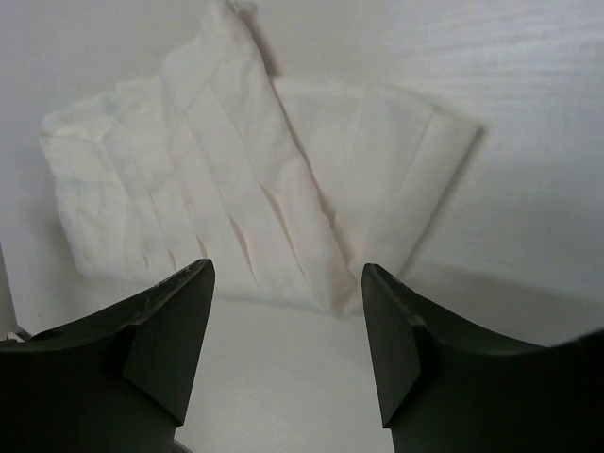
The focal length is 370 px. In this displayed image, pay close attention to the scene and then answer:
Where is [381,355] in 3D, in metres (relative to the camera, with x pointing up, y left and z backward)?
(-0.039, -0.025, -0.116)

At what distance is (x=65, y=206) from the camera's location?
1.353 ft

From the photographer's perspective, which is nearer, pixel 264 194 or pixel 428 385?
pixel 428 385

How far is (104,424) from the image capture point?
0.071 m

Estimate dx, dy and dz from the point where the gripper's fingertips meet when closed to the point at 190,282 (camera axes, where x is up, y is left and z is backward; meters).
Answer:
(0.000, 0.030, 0.029)

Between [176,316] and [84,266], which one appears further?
[84,266]

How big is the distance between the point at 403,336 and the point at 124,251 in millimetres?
351

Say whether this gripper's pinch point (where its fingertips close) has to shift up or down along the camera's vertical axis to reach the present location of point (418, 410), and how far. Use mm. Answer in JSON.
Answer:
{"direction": "down", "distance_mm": 23}

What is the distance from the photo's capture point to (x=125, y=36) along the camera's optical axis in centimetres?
33.2

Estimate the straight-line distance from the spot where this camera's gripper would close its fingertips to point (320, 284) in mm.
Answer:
114

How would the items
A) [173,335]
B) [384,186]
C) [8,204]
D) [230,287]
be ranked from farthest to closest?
[8,204]
[230,287]
[384,186]
[173,335]

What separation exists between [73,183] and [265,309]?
0.260m

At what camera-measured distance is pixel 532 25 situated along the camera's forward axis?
0.167m

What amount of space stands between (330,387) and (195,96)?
0.244 metres

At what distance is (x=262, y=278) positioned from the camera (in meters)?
0.280

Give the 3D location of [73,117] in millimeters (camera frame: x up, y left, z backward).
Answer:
(123, 247, -394)

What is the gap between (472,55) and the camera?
18.3 centimetres

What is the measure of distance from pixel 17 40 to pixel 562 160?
587mm

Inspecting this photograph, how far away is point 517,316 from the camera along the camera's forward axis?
0.198 meters

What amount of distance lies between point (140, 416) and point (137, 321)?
22 millimetres

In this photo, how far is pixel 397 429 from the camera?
0.320 feet

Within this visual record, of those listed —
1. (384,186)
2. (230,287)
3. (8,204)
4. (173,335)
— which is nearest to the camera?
(173,335)

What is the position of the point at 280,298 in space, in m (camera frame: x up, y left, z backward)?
(-0.050, 0.016, -0.279)

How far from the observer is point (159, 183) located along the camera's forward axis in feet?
1.043

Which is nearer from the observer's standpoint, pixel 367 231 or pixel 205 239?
pixel 367 231

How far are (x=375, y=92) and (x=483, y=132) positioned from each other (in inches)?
2.51

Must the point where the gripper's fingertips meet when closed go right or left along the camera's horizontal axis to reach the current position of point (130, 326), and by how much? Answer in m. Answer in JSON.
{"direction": "left", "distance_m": 0.032}
